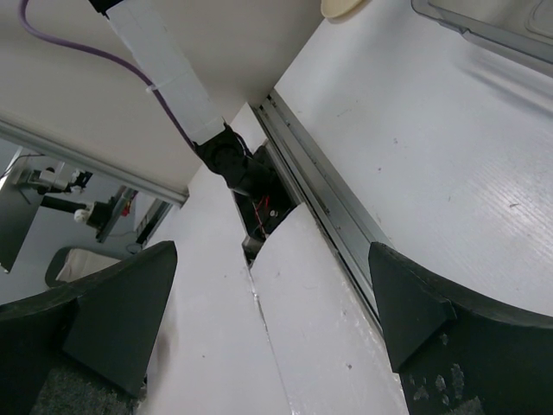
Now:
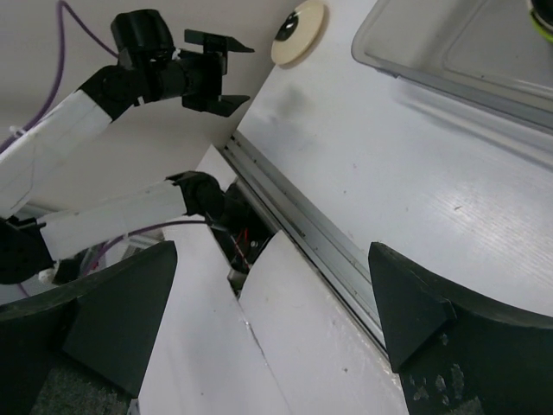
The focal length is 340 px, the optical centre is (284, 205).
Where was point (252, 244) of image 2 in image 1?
[272, 213]
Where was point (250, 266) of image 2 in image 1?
[266, 236]
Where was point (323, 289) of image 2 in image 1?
[339, 273]
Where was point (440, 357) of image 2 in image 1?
on the gripper
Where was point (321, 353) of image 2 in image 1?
[326, 342]
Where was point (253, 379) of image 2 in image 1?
[253, 354]
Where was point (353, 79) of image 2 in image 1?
[410, 40]
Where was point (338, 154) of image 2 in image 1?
[378, 125]
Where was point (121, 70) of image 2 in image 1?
moved
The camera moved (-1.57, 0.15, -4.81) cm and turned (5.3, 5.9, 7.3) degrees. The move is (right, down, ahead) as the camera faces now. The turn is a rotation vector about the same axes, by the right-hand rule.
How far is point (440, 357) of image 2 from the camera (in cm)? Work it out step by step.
Match in image 1: it moves with the camera, so can't triangulate
Depth by eye ≈ 8.1 cm
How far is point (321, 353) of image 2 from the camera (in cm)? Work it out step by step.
Match in image 1: (326, 342)
Lens distortion: small
With the camera's turn undone = (326, 342) rotated by (-5.3, -5.9, -7.3) degrees = (311, 374)
Shift in y = 374 - 353 = 21 px
Pixels from centre = 374 - 205 = 169 px
Depth = (focal length × move down - pixels from centre × move ahead) / shift = (340 × 0.15 - 169 × (-4.81)) / 21 = (51 - (-812.89)) / 21 = 863.89 / 21 = 41.1 cm
